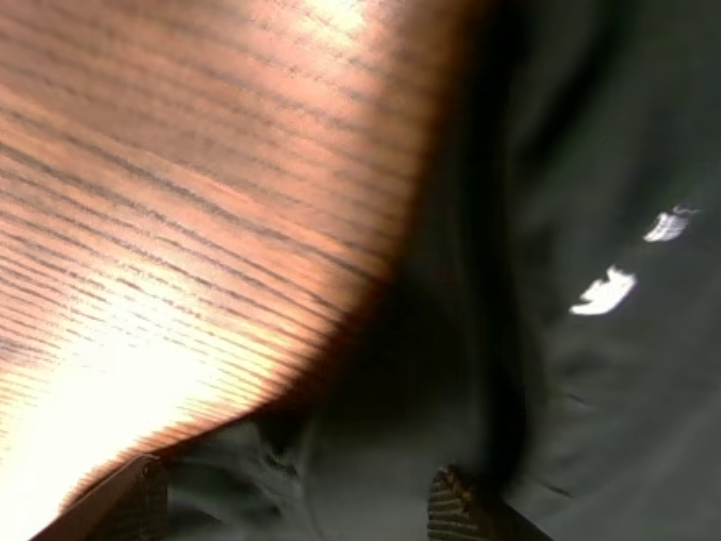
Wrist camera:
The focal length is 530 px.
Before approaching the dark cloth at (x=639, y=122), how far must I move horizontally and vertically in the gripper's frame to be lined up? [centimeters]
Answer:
Move the gripper 8.9 cm to the right and 5.2 cm up.
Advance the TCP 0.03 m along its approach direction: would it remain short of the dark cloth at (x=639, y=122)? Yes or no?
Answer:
yes
